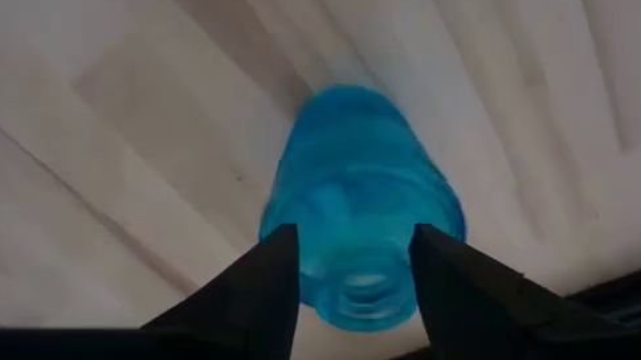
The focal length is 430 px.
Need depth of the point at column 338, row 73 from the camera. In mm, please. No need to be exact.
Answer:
192
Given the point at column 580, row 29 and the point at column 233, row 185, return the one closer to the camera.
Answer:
point at column 580, row 29
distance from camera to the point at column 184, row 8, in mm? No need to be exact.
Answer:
176
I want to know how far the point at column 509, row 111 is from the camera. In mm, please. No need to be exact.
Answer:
202
